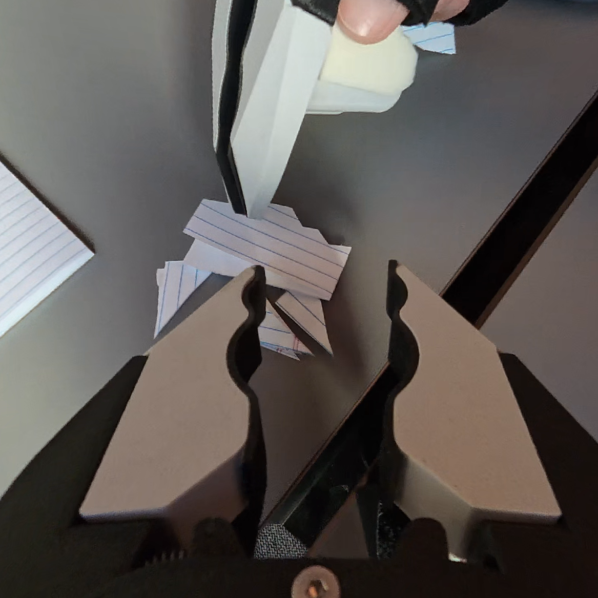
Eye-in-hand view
pixel 475,42 minus pixel 319,439 depth:
5.5 centimeters
camera depth of pixel 242,388:
8.7 centimeters
pixel 497,51 distance from viewpoint:
20.4 centimeters
camera-to-pixel 385,343 distance:
16.1 centimeters
